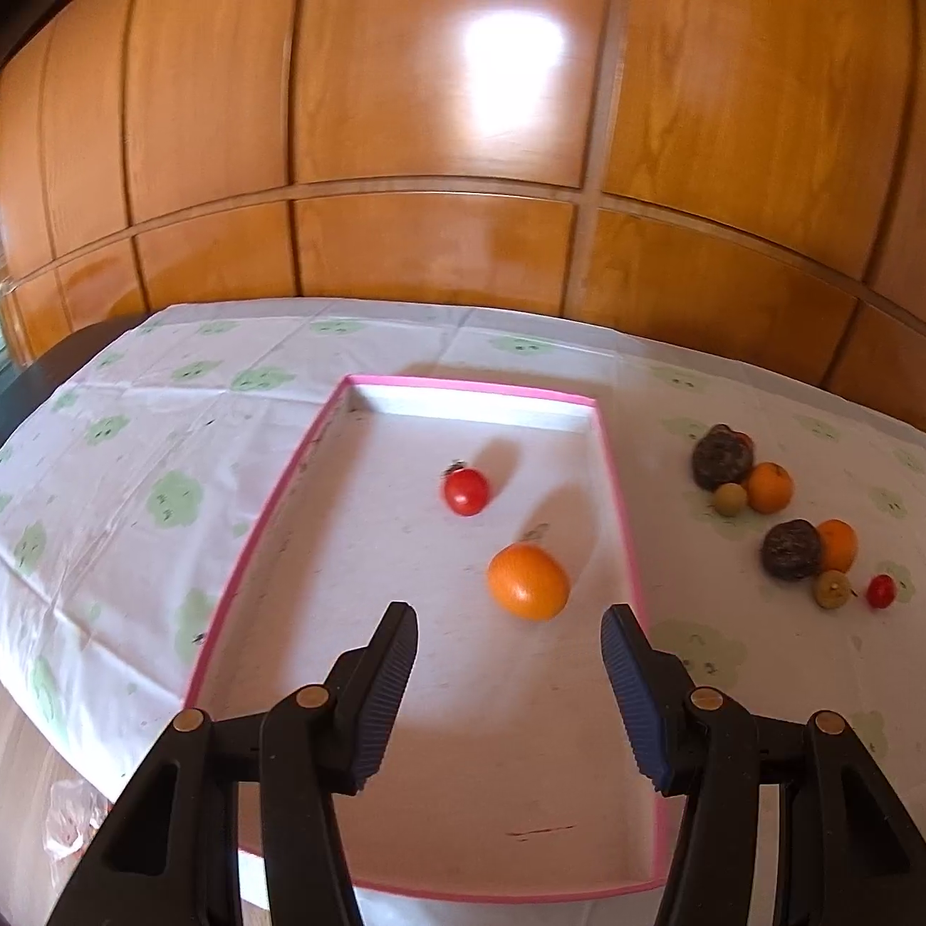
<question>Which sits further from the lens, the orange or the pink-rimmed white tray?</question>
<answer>The pink-rimmed white tray</answer>
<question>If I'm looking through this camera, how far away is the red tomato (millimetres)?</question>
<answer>244 millimetres</answer>
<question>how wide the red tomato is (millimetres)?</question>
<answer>31 millimetres</answer>
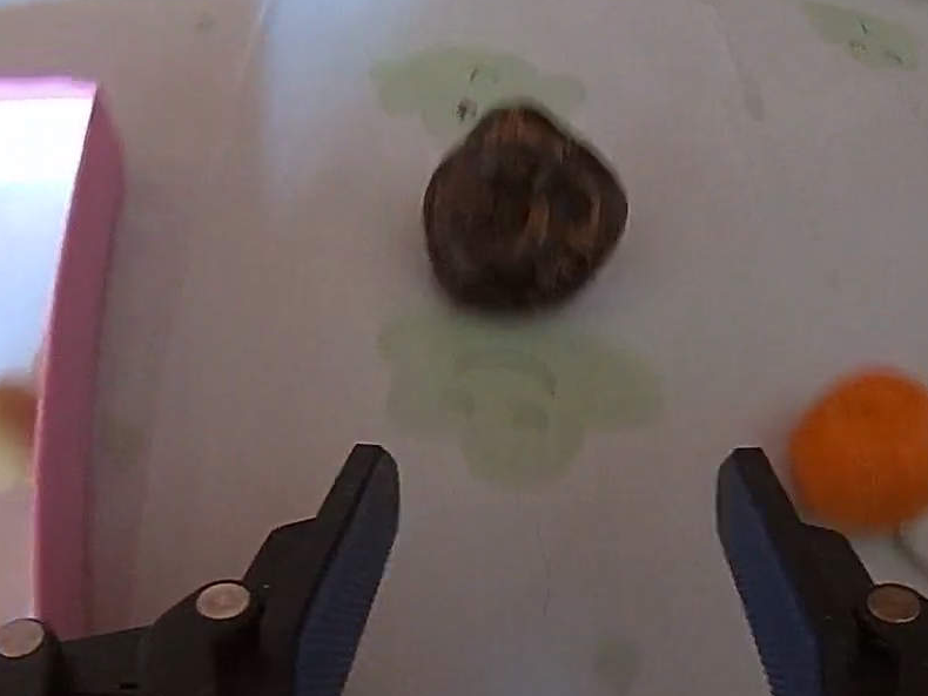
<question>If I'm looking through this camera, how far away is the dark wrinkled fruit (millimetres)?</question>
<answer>168 millimetres</answer>
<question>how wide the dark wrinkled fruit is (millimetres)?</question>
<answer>46 millimetres</answer>
